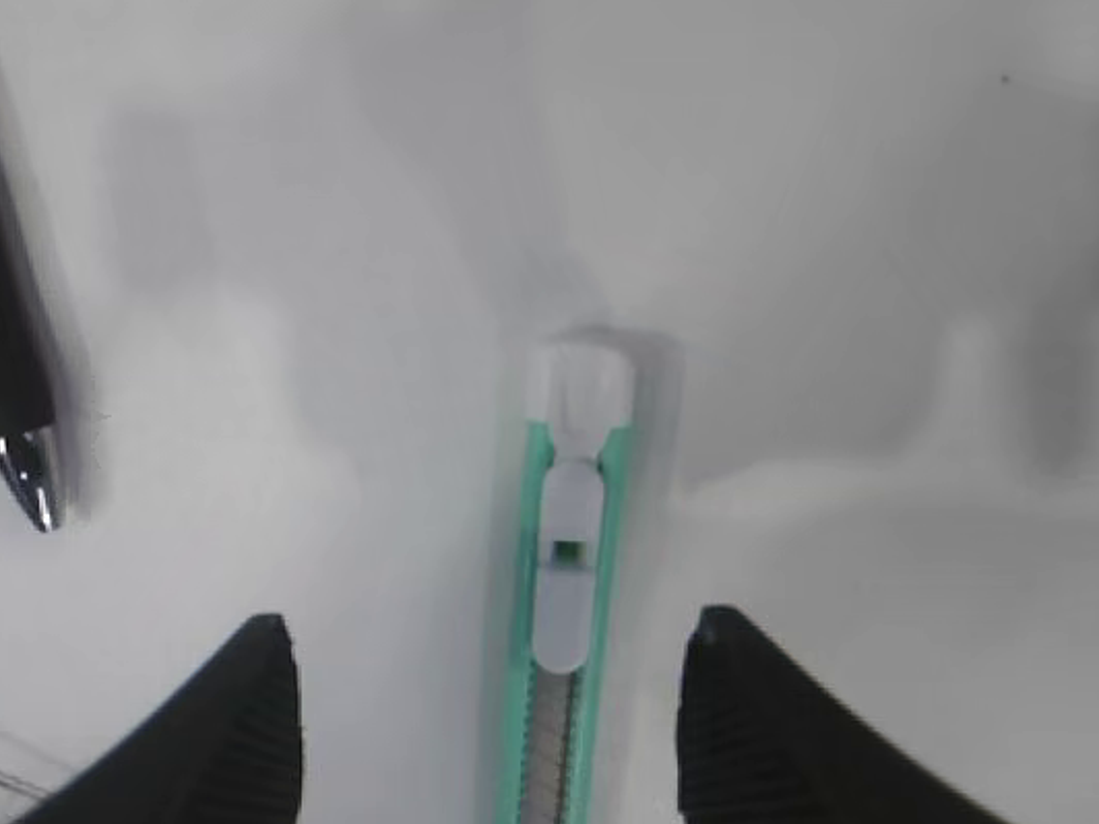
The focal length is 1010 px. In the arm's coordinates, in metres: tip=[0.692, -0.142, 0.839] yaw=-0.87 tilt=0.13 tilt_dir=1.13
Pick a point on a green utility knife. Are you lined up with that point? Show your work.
Green utility knife: at (581, 389)
Going straight down, the gripper lands at: (490, 503)
Error right in the picture ≈ 0.013 m
Error up in the picture ≈ 0.022 m
Picture right, in the arm's axes = (cos(yaw), sin(yaw)) = (cos(-0.87), sin(-0.87)) = (0.645, -0.764)
Picture up, in the arm's axes = (-sin(yaw), cos(yaw)) = (0.764, 0.645)
Move = error right × picture right + error up × picture up = 0.013 × (0.645, -0.764) + 0.022 × (0.764, 0.645) = (0.025, 0.004) m
New position = tip + move = (0.692, -0.142) + (0.025, 0.004) = (0.717, -0.138) m
Length of the move = √(0.025² + 0.004²) = 0.025 m
Lined up (within 0.02 m)? 0.025 ≥ 0.02, so no
